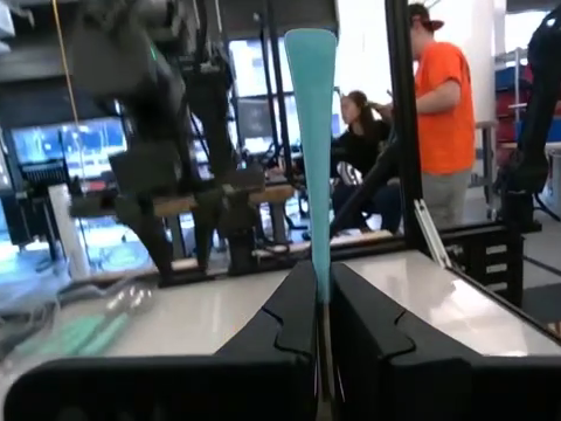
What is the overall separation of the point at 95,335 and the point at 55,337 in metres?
0.056

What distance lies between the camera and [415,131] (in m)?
0.749

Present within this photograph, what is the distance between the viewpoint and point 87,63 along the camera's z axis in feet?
0.898

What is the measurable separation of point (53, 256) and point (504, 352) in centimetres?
429.8

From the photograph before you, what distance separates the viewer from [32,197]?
3814 mm

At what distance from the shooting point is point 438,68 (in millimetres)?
1760

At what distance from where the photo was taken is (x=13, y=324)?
53.4cm

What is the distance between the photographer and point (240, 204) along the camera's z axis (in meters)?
0.726

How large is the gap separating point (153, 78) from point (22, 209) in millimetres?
4366

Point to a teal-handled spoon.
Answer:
[312, 139]

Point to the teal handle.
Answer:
(317,234)

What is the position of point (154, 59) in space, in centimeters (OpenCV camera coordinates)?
(-9.8, -11.8, 29.7)

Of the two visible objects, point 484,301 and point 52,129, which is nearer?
point 484,301

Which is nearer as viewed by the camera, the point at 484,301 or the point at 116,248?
the point at 484,301

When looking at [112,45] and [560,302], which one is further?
[560,302]

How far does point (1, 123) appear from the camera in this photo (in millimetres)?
3970

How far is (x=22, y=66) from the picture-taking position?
3.923 meters

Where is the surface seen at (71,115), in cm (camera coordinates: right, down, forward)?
(-221.5, -101.2, 403.9)

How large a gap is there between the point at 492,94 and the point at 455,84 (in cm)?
250.9
